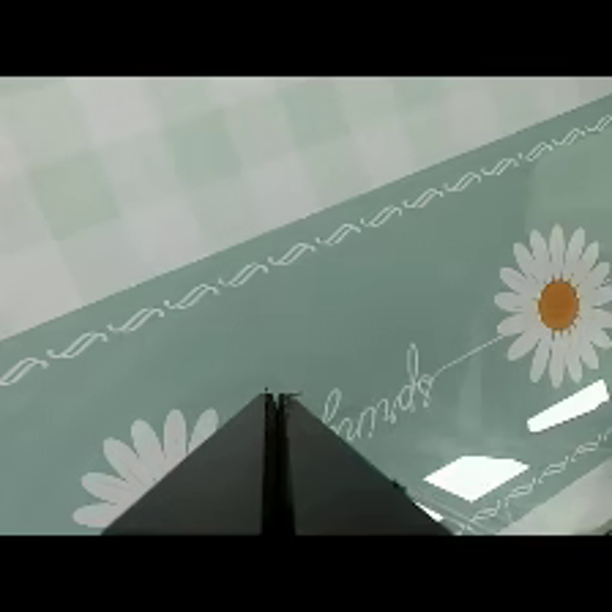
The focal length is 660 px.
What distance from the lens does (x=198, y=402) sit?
384mm

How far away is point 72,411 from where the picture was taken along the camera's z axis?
35.7 centimetres

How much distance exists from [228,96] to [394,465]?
0.845 ft

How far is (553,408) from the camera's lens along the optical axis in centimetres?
48.8

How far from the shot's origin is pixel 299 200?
0.406 meters

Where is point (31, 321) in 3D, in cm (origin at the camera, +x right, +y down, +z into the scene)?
(-13.4, 0.3, 34.8)

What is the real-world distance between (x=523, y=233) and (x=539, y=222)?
0.017 meters

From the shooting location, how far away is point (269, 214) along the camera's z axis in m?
0.398

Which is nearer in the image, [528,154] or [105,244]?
[105,244]

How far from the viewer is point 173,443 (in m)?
0.379

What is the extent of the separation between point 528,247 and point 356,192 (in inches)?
5.68

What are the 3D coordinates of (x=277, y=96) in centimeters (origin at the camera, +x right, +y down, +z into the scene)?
(-0.4, -13.3, 39.8)

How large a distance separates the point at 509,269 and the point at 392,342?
0.359ft

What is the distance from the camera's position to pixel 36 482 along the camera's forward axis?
35.1cm

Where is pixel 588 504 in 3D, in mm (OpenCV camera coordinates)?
(233, 144, 503)

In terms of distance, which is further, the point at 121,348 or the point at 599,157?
the point at 599,157

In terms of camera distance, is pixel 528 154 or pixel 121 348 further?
pixel 528 154

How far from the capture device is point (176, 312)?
1.240 ft

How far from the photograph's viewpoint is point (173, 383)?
1.241ft

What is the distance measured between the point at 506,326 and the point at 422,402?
8.8cm

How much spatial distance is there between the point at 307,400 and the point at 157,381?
0.096m
